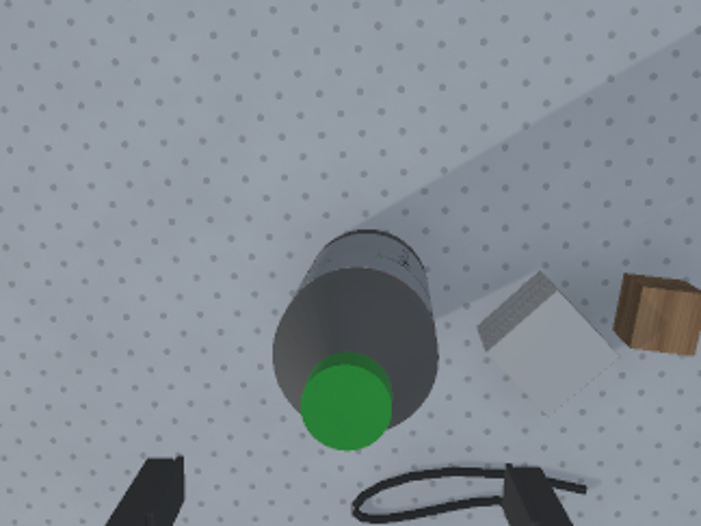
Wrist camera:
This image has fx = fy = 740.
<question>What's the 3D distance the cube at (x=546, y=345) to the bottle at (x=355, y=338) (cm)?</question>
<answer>13.5 centimetres</answer>
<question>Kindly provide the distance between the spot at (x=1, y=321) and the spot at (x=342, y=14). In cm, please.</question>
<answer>25.5 centimetres</answer>
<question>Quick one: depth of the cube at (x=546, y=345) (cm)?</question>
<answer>35.6 centimetres</answer>
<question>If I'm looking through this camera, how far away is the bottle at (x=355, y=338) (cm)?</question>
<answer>25.9 centimetres</answer>
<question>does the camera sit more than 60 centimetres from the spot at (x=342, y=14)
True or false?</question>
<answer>False</answer>
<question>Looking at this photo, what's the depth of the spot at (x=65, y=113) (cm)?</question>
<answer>39.5 centimetres</answer>
